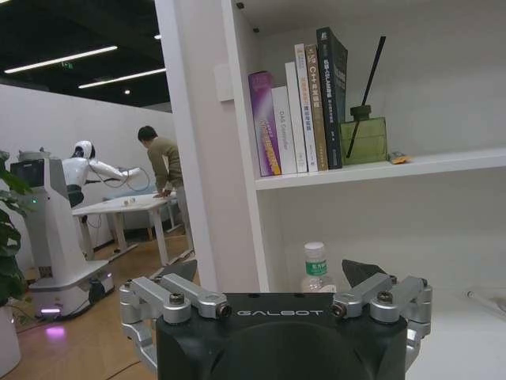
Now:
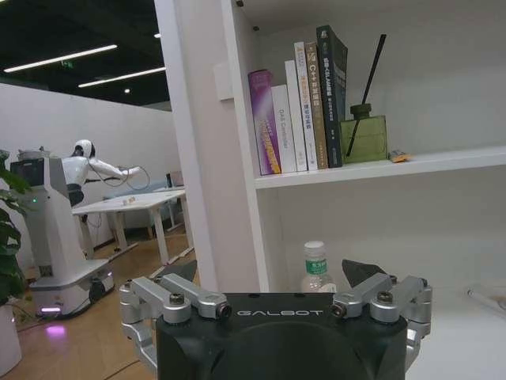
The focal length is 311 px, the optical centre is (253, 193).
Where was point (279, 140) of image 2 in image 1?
[279, 141]
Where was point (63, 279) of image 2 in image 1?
[63, 279]
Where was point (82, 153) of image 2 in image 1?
[82, 154]
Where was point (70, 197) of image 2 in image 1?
[70, 198]
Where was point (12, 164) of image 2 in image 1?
[12, 165]
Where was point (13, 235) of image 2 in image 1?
[13, 236]
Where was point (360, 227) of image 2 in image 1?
[360, 228]
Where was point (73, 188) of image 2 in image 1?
[73, 189]
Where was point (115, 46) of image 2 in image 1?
[115, 47]
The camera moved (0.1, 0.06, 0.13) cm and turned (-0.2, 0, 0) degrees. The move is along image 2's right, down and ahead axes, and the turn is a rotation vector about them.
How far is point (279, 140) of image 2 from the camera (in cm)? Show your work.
Match in image 1: (279, 141)
Lens distortion: small
Corrected for the turn = (279, 141) rotated by (0.2, 0, 0) degrees = (279, 140)
Shift in x = 279 - 279 = 0 px, too small to triangulate
Depth ≈ 61.7 cm
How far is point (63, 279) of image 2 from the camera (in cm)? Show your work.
Match in image 1: (63, 279)
Lens distortion: small
Corrected for the turn = (63, 279) rotated by (0.2, 0, 0) degrees = (63, 278)
Shift in y = 278 - 279 = -1 px, too small to triangulate
Depth ≈ 245.9 cm
